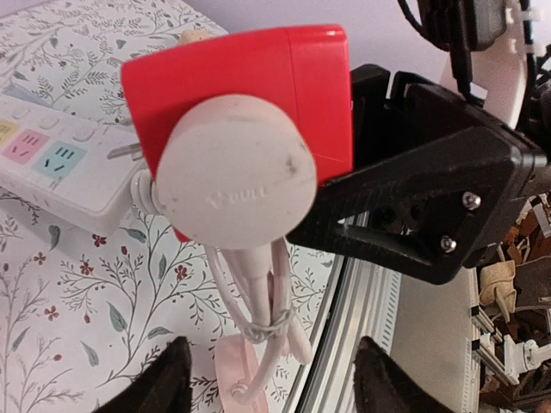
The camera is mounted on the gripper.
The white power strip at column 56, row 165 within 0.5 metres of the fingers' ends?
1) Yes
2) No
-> 1
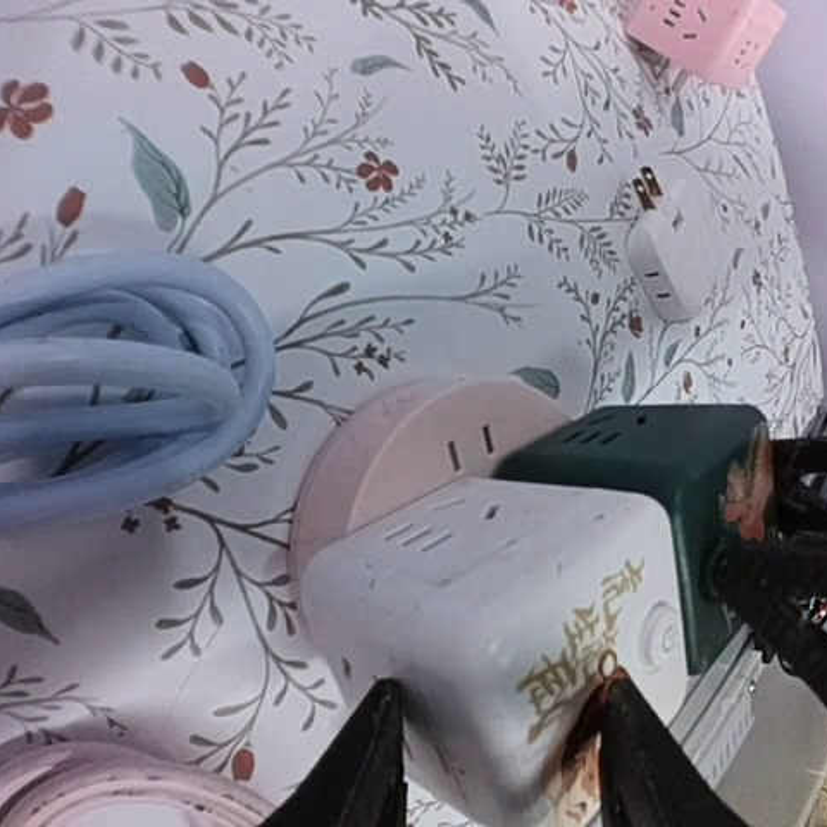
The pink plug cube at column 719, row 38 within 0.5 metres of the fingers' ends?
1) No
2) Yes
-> 2
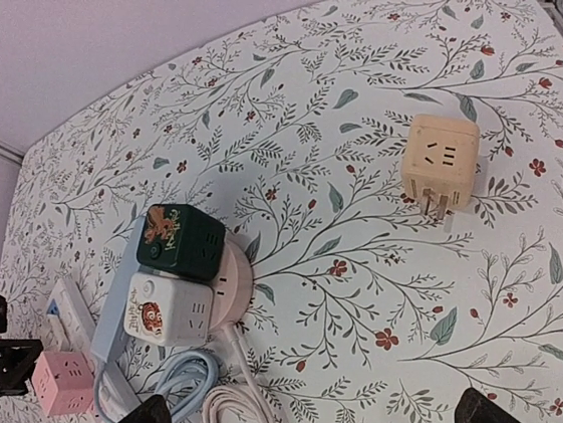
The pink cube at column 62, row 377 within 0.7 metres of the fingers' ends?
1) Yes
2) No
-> 1
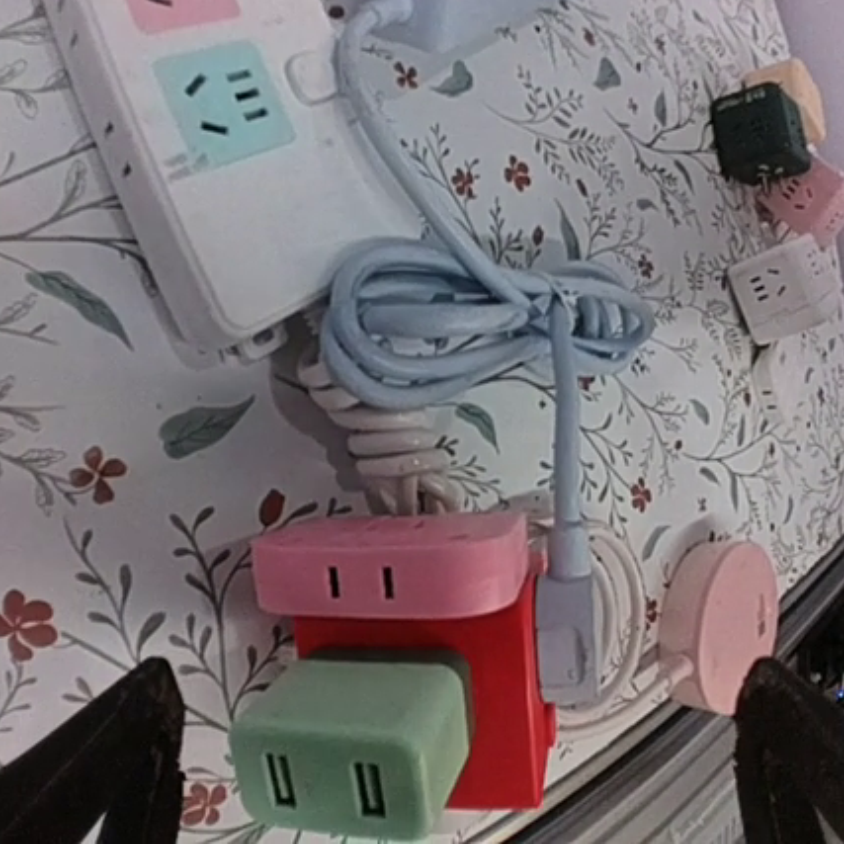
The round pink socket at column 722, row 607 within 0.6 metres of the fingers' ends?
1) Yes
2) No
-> 1
